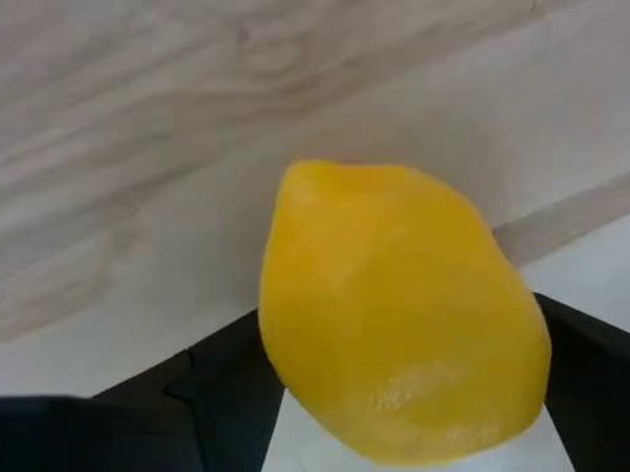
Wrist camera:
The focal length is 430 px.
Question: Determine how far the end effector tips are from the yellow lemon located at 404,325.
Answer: About 3.7cm from the yellow lemon located at 404,325.

